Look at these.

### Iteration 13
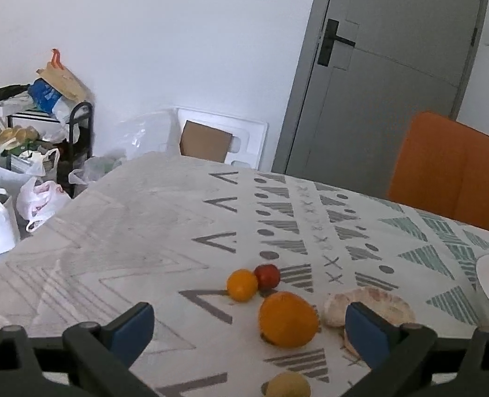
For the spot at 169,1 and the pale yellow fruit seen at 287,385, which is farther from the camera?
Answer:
The spot at 169,1
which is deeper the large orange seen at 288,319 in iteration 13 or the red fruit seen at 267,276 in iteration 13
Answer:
The red fruit
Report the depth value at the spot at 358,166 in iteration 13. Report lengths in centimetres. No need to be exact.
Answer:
173 centimetres

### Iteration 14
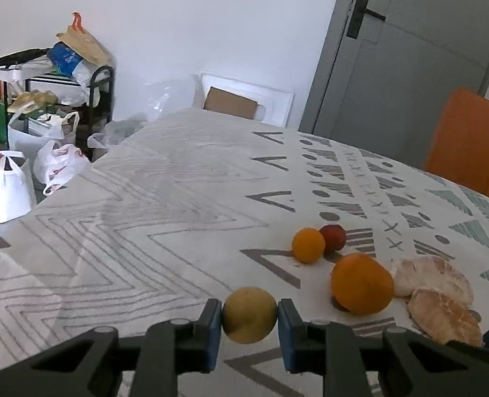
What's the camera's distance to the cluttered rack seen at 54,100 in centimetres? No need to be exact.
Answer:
157 centimetres
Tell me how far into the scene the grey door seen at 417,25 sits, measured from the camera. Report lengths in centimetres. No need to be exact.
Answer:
136 centimetres
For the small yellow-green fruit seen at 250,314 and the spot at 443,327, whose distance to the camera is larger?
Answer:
The spot at 443,327
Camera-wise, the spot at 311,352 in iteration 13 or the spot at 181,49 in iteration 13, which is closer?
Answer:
The spot at 311,352 in iteration 13
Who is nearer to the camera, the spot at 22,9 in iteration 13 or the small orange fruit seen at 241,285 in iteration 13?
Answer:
The small orange fruit seen at 241,285 in iteration 13

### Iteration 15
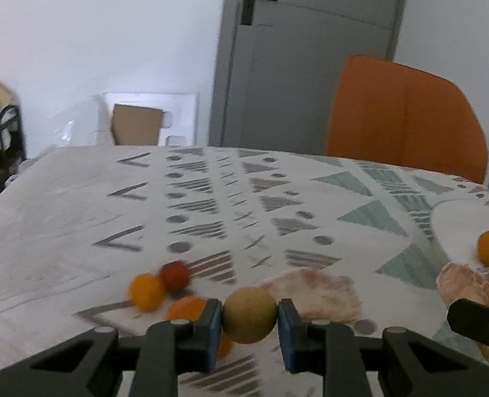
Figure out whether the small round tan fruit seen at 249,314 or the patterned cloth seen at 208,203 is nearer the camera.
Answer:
The small round tan fruit
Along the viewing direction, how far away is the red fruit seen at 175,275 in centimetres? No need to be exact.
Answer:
23 centimetres
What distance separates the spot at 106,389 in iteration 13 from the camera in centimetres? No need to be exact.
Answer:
6 centimetres

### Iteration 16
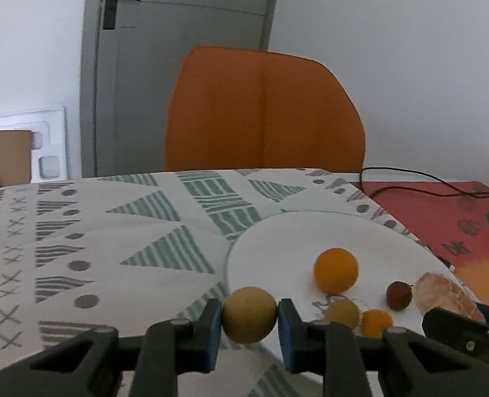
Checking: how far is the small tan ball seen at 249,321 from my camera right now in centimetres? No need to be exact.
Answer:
13 centimetres
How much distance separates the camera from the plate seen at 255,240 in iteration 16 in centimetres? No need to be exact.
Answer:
28 centimetres
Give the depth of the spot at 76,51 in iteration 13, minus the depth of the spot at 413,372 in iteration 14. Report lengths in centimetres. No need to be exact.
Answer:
153 centimetres
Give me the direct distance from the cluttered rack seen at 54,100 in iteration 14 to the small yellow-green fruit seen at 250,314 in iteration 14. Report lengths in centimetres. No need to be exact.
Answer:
184 centimetres
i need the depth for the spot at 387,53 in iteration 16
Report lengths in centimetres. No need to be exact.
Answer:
98 centimetres
